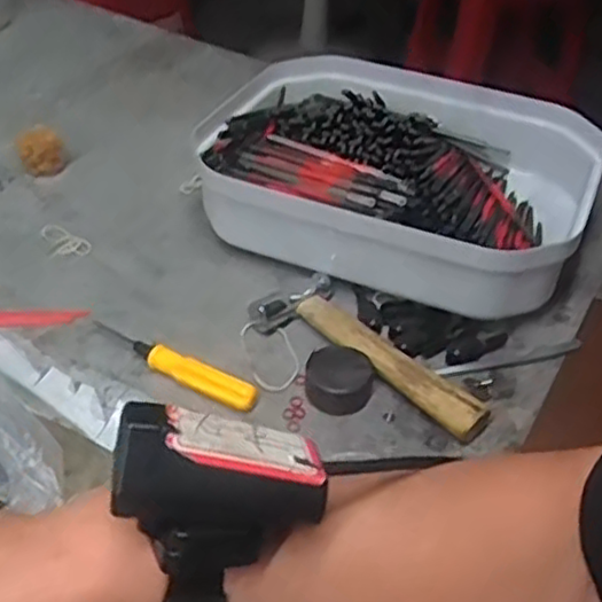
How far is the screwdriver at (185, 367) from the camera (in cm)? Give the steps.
Edge pixels: (93, 324), (257, 399)
True size across the view: about 10.7 cm
Apparent size = sqrt((257 - 93)^2 + (399 - 324)^2) = 180 px
Focal length: about 780 px
Depth = focal length * true size / apparent size = 780 * 10.7 / 180 = 46.4 cm
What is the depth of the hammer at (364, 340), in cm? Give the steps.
Edge pixels: (257, 299), (489, 419)
True size across the view: about 15.9 cm
Apparent size = sqrt((489 - 257)^2 + (419 - 299)^2) = 261 px
Depth = focal length * true size / apparent size = 780 * 15.9 / 261 = 47.5 cm
